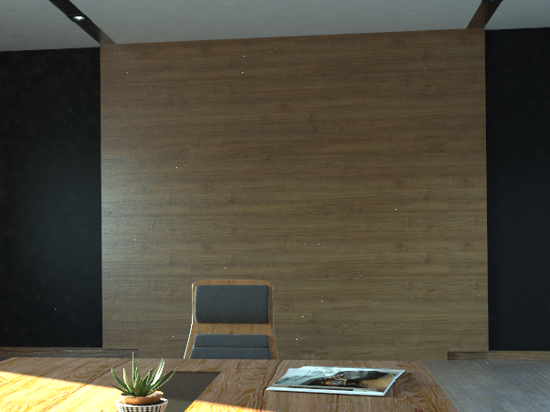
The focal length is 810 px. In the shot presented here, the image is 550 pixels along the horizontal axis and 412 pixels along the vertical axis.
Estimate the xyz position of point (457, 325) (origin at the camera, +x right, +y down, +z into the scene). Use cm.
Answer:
(203, 134, 914)

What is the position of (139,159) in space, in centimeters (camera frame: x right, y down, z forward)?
(-160, -55, 951)

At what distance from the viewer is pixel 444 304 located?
30.1 ft

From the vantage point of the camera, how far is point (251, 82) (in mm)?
9459

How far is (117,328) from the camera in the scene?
30.9 ft

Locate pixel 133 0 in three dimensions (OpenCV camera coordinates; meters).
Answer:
(-1.38, -2.01, 7.95)

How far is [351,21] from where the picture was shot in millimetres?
8900

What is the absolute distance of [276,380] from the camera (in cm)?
290

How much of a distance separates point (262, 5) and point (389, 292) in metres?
3.45

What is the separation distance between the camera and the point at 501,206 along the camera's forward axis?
9.27m

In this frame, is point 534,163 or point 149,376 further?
point 534,163

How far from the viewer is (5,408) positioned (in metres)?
2.37

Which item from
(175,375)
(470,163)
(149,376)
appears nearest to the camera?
(149,376)

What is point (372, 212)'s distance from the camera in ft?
30.4

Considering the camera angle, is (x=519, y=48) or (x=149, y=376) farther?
(x=519, y=48)

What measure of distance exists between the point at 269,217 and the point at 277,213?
0.11m

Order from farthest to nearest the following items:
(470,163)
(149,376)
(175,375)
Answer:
(470,163) > (175,375) > (149,376)

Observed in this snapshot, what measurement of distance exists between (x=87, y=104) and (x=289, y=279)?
10.5 feet

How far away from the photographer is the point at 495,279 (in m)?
9.23

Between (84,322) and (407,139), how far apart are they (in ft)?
14.3

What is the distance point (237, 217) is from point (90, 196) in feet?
5.97

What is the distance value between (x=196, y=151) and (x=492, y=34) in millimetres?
3601

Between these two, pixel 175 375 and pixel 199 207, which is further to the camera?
pixel 199 207
